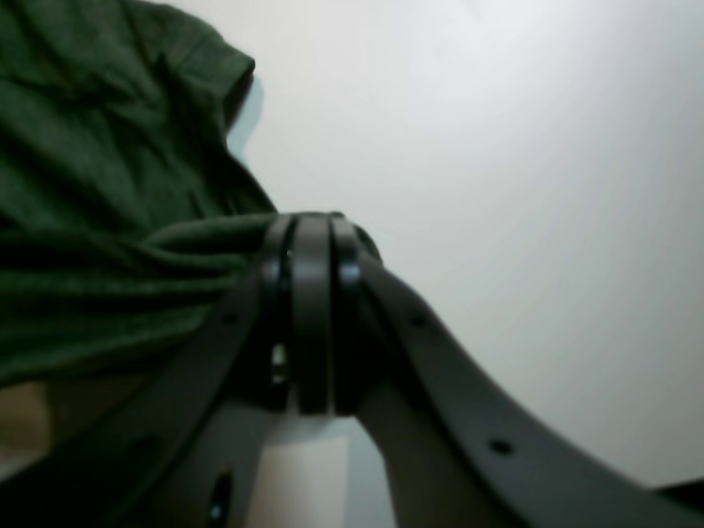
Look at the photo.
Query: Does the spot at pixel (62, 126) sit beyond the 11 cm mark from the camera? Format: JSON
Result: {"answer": true}
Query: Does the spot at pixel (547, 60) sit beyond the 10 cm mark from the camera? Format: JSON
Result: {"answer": true}
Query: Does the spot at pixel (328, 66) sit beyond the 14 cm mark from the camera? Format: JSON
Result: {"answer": true}
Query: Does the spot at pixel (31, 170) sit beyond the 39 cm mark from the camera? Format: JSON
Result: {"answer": false}
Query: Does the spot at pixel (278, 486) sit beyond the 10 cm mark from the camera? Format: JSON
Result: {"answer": true}
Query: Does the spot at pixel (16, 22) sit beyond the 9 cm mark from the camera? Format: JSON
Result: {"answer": true}
